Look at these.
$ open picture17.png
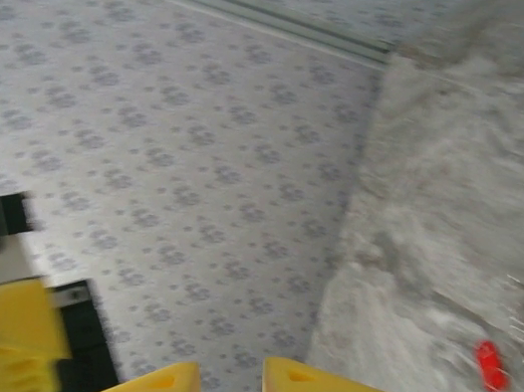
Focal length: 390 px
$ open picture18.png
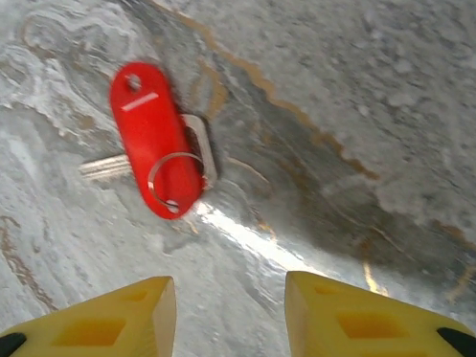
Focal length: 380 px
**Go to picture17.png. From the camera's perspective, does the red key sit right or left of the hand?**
right

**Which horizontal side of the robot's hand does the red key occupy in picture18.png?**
left

